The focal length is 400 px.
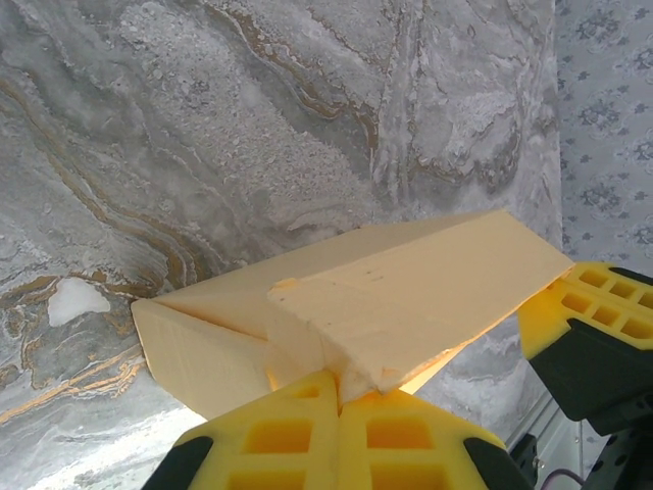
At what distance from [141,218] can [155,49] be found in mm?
75

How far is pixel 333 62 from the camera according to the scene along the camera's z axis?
247 millimetres

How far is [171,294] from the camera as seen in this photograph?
17.5cm

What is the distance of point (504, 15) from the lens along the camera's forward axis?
0.41 meters

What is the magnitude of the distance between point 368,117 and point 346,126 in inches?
0.93

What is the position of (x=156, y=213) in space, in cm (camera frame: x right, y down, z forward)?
(-7.8, -1.4, 17.8)

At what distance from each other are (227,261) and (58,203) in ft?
0.25

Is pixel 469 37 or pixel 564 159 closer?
pixel 469 37

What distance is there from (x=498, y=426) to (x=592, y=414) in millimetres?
297

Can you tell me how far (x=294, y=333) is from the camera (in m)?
0.10

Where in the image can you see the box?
(408, 286)

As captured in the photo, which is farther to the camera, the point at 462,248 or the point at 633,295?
the point at 633,295

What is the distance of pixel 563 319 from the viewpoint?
0.17 m

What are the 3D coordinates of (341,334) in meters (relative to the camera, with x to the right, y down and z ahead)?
(0.002, 0.019, 0.088)

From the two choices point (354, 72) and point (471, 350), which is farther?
point (471, 350)

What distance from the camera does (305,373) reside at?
0.320 ft

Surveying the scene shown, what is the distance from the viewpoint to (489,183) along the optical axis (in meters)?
0.40

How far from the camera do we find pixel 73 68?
0.505 ft
